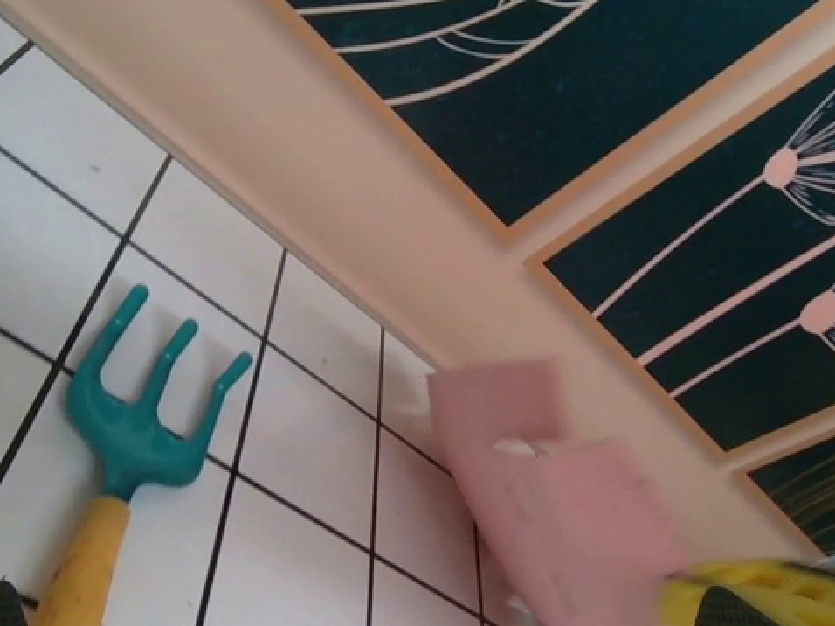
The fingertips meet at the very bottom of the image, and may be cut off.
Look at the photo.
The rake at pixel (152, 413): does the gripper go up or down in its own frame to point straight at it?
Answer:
Down.
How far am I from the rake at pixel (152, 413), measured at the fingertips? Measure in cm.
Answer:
24.6 centimetres.
